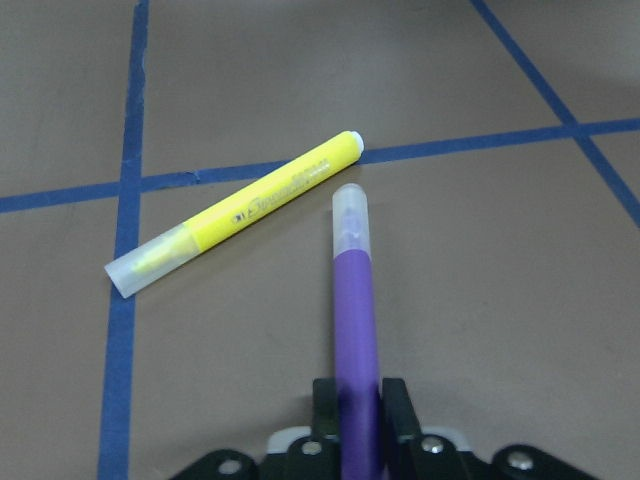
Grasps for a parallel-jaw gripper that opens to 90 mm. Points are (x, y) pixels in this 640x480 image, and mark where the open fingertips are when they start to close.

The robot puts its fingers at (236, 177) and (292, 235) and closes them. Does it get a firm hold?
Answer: Yes

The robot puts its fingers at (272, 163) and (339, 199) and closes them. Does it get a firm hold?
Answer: Yes

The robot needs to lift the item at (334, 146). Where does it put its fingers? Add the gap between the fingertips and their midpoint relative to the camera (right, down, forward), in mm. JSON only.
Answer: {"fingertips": [[231, 189], [272, 237]], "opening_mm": 36, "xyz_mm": [-33, -12, 212]}

